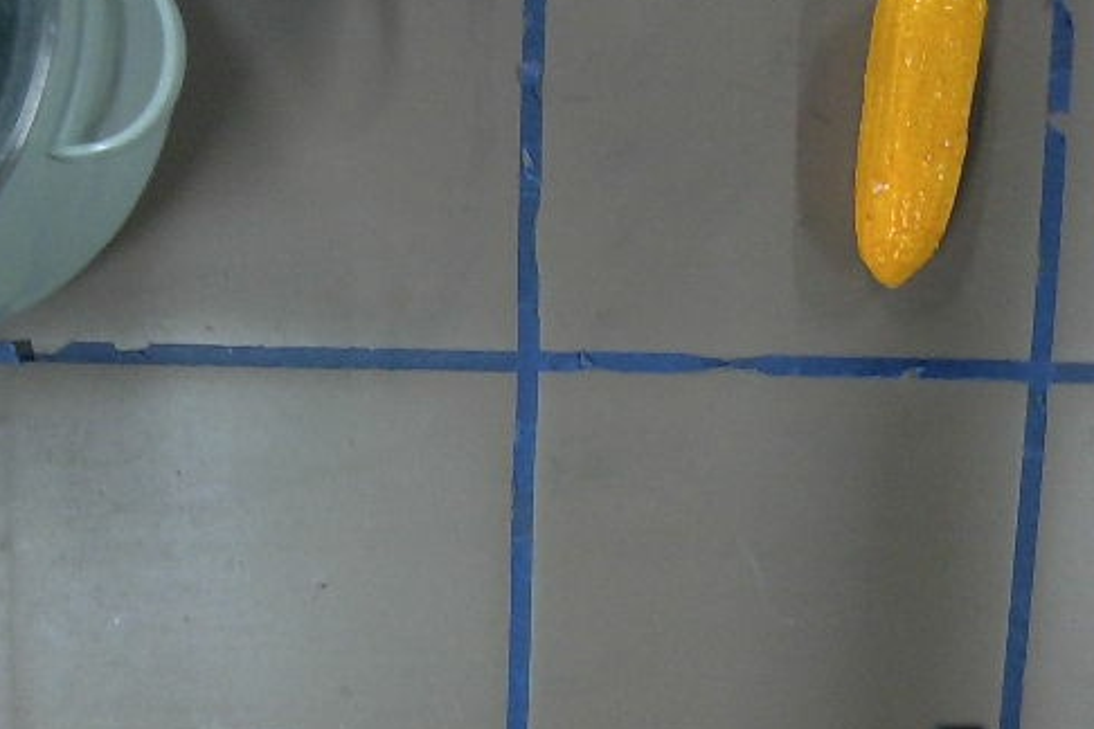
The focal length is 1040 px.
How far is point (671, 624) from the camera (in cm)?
49.5
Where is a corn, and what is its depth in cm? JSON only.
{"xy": [928, 30], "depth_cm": 42.6}
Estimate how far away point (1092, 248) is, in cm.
47.5
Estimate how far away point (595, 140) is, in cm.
46.8
